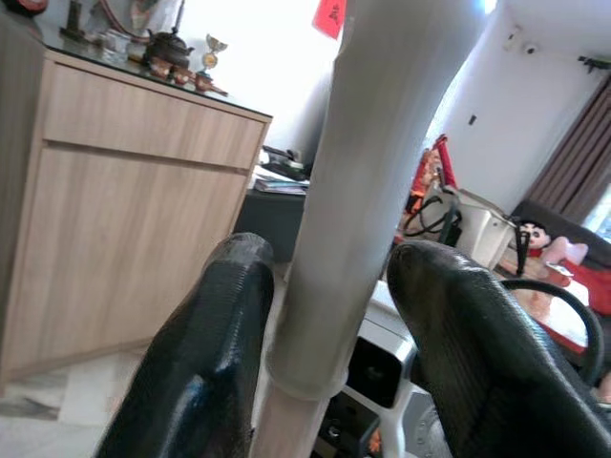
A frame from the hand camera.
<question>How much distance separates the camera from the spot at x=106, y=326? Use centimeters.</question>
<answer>I'd say 110.2 cm.</answer>
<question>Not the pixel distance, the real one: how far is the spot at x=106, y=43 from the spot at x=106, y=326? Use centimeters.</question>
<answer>Roughly 76.4 cm in a straight line.</answer>
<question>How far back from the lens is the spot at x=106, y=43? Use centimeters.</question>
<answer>It's 91.4 cm away.</answer>
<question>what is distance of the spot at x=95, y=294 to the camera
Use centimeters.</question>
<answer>The camera is 102.7 cm from the spot at x=95, y=294.</answer>
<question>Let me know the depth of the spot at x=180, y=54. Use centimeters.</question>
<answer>Around 98.6 cm.</answer>
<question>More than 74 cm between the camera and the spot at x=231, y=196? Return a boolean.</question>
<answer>true</answer>
